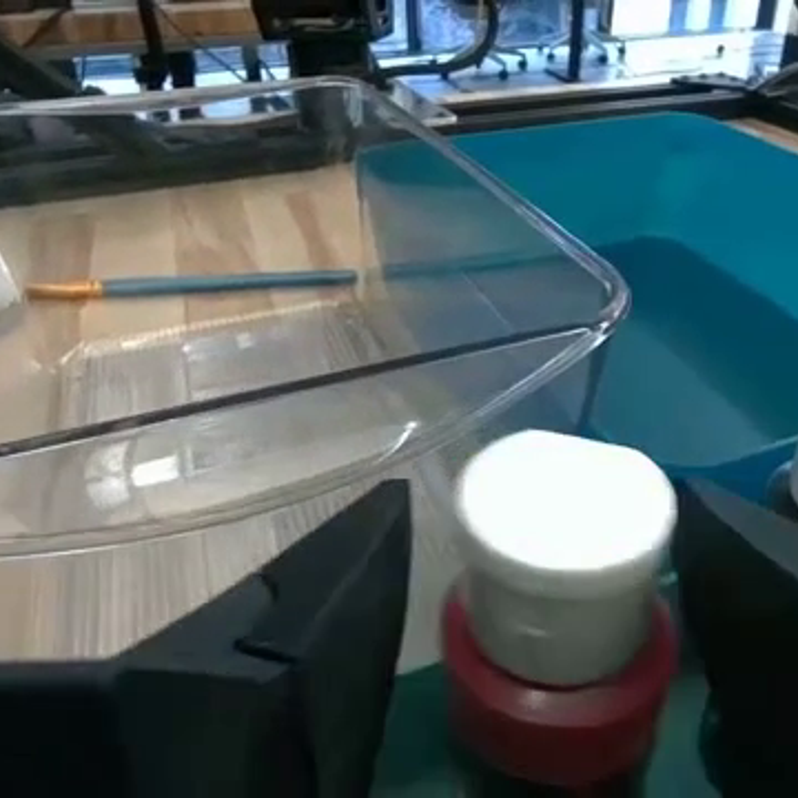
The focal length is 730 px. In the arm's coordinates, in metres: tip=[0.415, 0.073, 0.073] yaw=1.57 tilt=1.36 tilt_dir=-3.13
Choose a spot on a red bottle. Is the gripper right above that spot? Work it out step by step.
Red bottle: pixel (557, 599)
Going straight down, the gripper lands at: (557, 515)
Gap right in the picture ≈ -0.001 m
Gap up in the picture ≈ -0.026 m
Picture right, in the arm's axes = (cos(yaw), sin(yaw)) = (cos(1.57), sin(1.57)) = (0.001, 1.000)
Picture up, in the arm's axes = (-sin(yaw), cos(yaw)) = (-1.000, 0.001)
Move = gap right × picture right + gap up × picture up = -0.001 × (0.001, 1.000) + (-0.026) × (-1.000, 0.001) = (0.026, -0.001) m
Goal = tip + move = (0.415, 0.073) + (0.026, -0.001) = (0.441, 0.072) m
Distance to move = √(0.026² + (-0.001)²) = 0.026 m
Lined up (within 0.02 m)? 0.026 ≥ 0.02, so no
